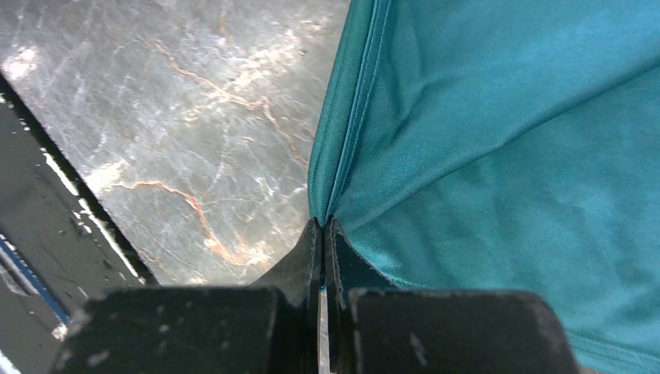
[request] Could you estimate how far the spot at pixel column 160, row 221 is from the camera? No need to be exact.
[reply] About 19 centimetres.
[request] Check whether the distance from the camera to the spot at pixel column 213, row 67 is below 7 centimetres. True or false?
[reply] False.
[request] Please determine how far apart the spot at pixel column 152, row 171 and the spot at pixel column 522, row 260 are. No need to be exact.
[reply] About 20 centimetres.
